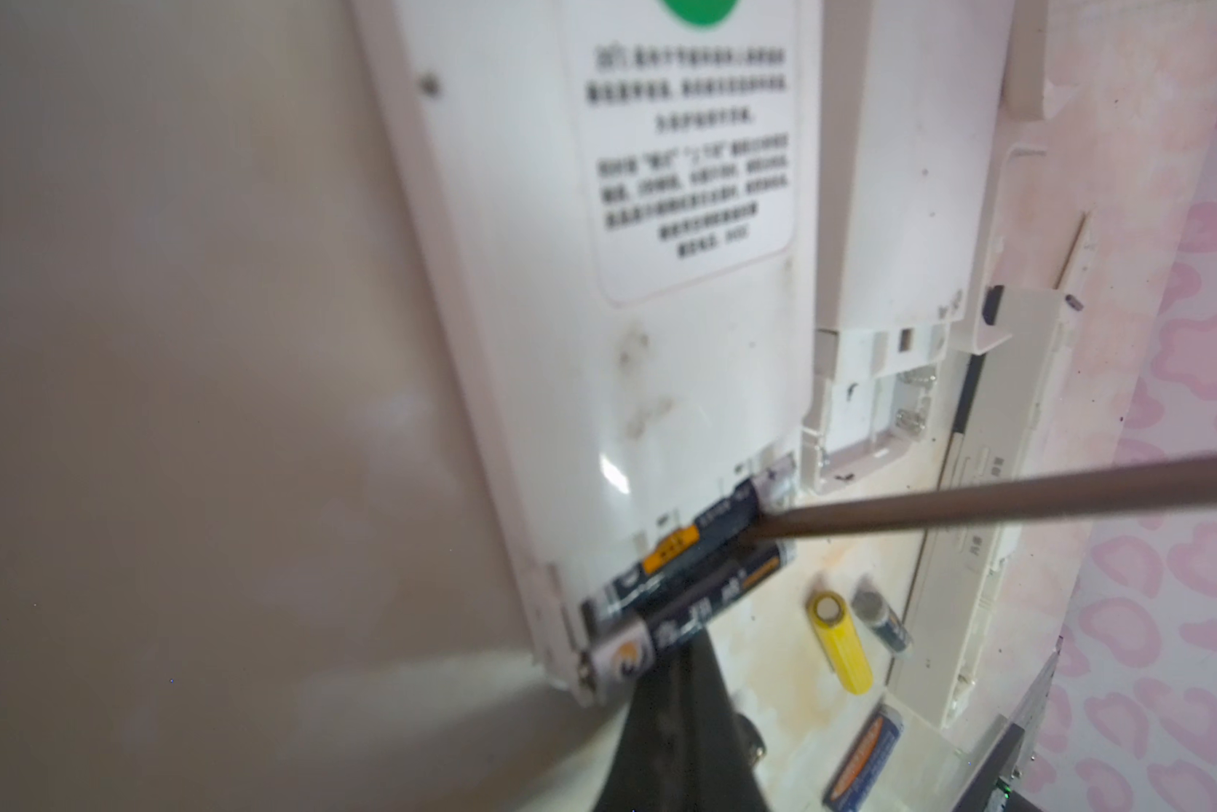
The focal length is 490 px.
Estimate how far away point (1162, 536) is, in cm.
56.0
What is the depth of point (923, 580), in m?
0.184
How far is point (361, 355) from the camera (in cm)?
5.3
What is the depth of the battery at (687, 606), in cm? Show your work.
Real size ≈ 3.5 cm
Edges: (586, 679), (779, 541)
Size in the image = √((779 − 586)² + (679 − 541)²) = 237 px
Depth = focal length × real size ÷ size in the image = 490 × 3.5 ÷ 237 = 7.2 cm
